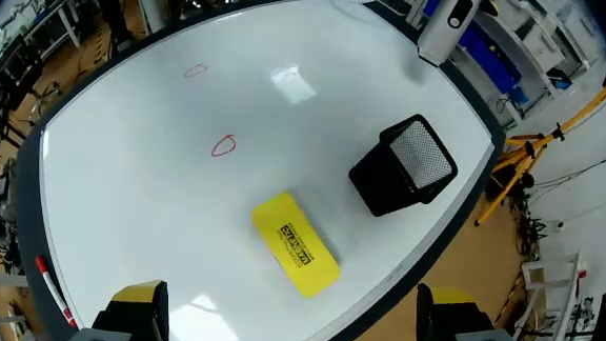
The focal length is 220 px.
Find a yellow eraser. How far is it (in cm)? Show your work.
Position in the image: (288, 233)
Opposite edges: (267, 202), (324, 288)
Apparent size = √((324 − 267)² + (288 − 202)²) = 103 px
True size ≈ 10.8 cm
Distance = focal length × true size / apparent size = 220 × 10.8 / 103 = 23.1 cm
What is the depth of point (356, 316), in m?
0.229
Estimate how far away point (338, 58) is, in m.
0.347
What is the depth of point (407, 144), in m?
0.229
